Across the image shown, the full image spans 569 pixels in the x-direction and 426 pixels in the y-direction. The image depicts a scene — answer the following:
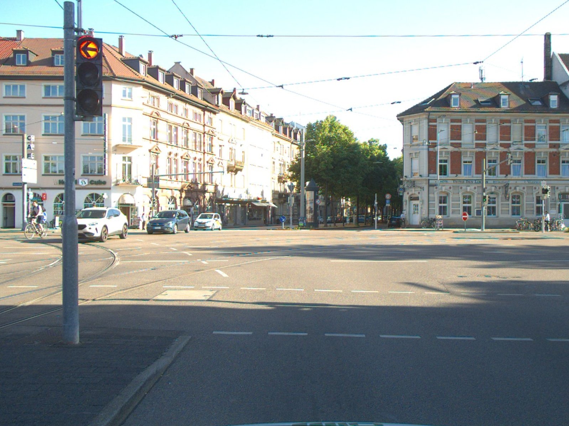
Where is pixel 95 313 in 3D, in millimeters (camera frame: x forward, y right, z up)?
(8049, -2614, -1322)

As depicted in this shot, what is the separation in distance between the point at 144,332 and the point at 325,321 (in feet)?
7.82

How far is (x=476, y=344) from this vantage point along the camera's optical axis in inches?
264

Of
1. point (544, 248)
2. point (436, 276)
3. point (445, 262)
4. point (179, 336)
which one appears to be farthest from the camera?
point (544, 248)

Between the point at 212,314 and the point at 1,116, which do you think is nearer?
the point at 212,314

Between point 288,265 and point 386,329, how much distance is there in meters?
8.00

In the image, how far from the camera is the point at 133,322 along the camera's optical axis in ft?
24.5

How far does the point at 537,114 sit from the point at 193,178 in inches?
1567

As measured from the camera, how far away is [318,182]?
7023 cm

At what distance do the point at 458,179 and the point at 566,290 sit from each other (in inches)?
1876

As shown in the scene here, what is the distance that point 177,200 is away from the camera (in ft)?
221

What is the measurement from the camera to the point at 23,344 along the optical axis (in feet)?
20.4

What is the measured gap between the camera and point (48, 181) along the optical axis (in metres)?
58.0

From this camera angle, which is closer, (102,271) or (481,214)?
(102,271)

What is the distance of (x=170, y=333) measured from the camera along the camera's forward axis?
22.6 ft

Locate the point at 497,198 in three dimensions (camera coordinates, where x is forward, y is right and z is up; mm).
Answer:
(57410, 21585, 1352)

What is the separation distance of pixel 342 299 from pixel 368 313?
1264mm

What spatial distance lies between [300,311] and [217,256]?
9.84 meters

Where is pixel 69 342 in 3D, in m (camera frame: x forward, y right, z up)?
(6.13, -2.25, -1.29)

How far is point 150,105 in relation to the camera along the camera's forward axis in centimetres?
6086

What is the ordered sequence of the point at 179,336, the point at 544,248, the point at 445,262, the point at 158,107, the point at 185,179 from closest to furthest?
the point at 179,336, the point at 445,262, the point at 544,248, the point at 158,107, the point at 185,179

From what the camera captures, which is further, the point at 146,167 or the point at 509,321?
the point at 146,167

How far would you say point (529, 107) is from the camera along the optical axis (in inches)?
2250
